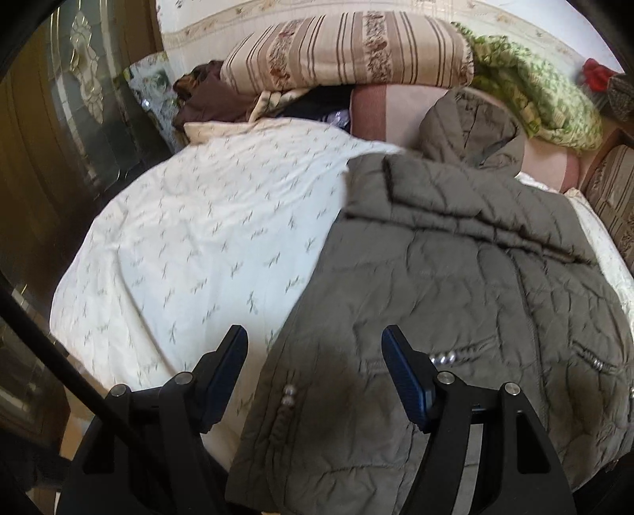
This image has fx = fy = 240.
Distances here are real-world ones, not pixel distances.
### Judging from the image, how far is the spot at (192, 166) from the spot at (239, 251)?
As the crow flies, the spot at (192, 166) to the spot at (239, 251) is 400 mm.

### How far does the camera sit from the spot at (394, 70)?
Measured from the camera, the spot at (394, 70) is 474 mm away.

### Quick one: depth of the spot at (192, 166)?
The spot at (192, 166) is at a depth of 549 mm.

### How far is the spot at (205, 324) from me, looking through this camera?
The spot at (205, 324) has a depth from the camera of 241 mm.

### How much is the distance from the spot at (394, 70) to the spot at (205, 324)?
Taking depth into account, the spot at (394, 70) and the spot at (205, 324) are 714 mm apart.

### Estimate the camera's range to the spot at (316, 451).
The photo places the spot at (316, 451) at a depth of 138 mm.

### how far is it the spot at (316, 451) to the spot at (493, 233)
The spot at (316, 451) and the spot at (493, 233) are 334 mm apart.

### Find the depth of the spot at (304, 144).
The depth at the spot at (304, 144) is 562 mm.

